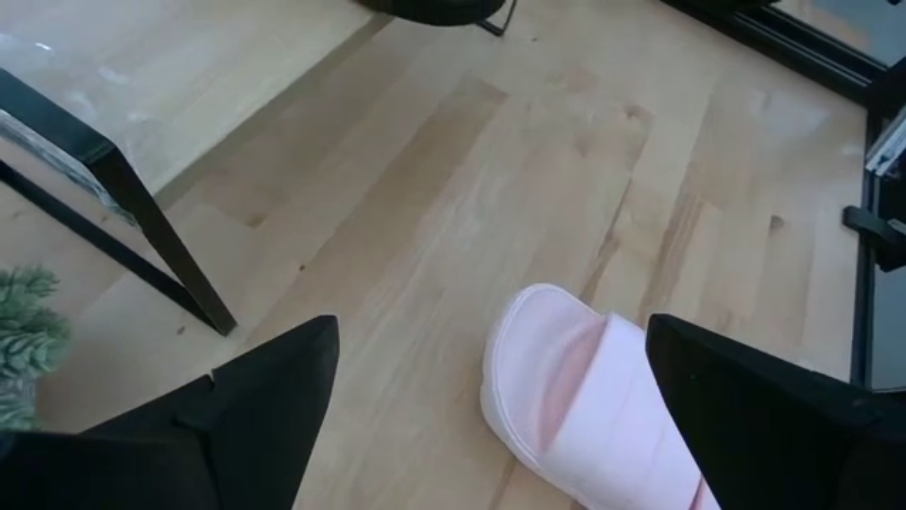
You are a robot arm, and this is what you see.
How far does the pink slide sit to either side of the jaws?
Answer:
right: 5.0cm
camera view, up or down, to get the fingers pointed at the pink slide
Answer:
down
